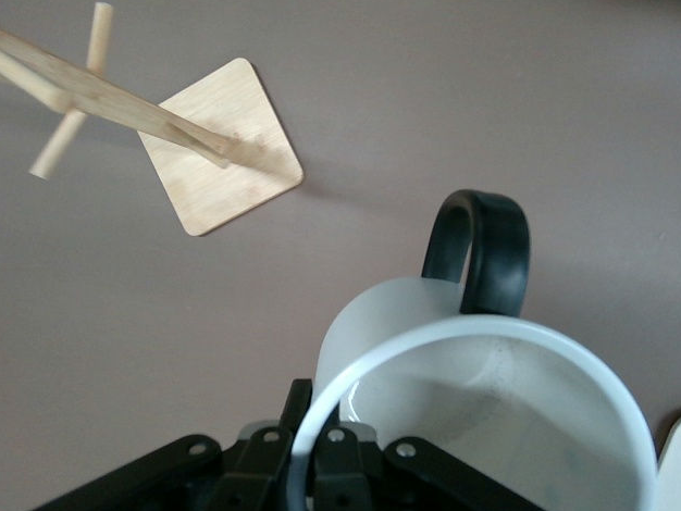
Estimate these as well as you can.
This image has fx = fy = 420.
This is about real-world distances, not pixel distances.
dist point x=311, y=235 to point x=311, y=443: 39.2 cm
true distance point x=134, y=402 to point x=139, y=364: 5.3 cm
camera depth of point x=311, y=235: 49.9 cm
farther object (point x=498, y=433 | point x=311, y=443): point x=498, y=433
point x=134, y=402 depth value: 54.6 cm
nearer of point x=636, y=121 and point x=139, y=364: point x=636, y=121
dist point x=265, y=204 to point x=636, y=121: 41.6 cm
